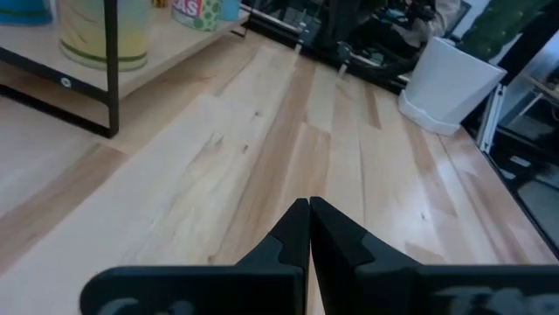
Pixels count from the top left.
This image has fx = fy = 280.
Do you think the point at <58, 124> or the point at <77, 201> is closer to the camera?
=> point at <77, 201>
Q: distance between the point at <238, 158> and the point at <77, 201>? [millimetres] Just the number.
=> 138
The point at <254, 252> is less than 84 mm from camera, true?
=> yep
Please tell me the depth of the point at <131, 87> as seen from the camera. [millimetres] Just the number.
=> 246
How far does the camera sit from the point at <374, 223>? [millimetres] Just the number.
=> 283
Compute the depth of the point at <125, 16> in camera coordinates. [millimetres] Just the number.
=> 218
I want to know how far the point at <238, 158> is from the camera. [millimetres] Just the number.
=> 285
